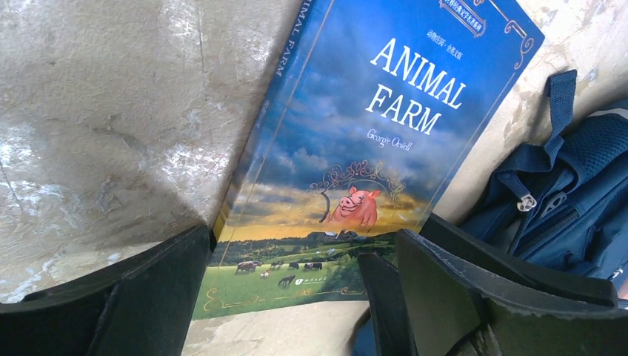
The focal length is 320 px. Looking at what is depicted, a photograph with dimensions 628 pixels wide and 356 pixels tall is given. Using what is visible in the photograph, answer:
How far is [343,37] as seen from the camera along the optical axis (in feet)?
0.405

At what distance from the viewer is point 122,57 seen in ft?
0.321

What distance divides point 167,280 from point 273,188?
58 millimetres

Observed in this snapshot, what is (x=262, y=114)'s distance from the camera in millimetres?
128

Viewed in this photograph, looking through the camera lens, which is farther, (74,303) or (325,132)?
(325,132)

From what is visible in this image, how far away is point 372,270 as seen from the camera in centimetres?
18.5

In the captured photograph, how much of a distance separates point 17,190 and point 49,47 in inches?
1.94

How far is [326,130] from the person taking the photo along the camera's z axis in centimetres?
14.3

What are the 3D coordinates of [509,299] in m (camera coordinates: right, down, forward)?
(0.042, 0.026, 0.070)

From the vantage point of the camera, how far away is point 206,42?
0.353 feet

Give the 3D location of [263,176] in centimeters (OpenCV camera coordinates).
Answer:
(-2.4, -0.1, 14.0)

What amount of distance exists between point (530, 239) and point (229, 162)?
0.272 metres

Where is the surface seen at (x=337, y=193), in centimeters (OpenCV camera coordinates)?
(1.0, 0.8, 16.7)

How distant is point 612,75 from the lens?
0.930ft

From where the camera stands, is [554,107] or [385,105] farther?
[554,107]

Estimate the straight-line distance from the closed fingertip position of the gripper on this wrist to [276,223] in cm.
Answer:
1.7

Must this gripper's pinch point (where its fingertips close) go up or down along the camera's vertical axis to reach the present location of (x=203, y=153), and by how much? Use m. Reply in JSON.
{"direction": "up", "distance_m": 0.035}

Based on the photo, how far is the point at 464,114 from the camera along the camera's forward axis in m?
0.185

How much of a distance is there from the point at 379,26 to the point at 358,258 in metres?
0.128

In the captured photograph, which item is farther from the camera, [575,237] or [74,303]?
[575,237]

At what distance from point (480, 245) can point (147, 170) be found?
199 millimetres

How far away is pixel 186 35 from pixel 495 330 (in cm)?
11.8

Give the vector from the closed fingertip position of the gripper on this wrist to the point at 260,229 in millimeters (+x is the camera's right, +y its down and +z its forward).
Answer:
(-21, 0, 7)

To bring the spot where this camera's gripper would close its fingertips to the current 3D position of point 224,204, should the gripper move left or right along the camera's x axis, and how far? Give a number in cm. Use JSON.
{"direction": "left", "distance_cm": 3.5}

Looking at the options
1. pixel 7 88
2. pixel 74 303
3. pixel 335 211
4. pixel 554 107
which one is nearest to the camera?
pixel 74 303

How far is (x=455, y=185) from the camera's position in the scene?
25.2cm

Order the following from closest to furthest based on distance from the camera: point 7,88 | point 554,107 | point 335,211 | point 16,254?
1. point 7,88
2. point 16,254
3. point 335,211
4. point 554,107
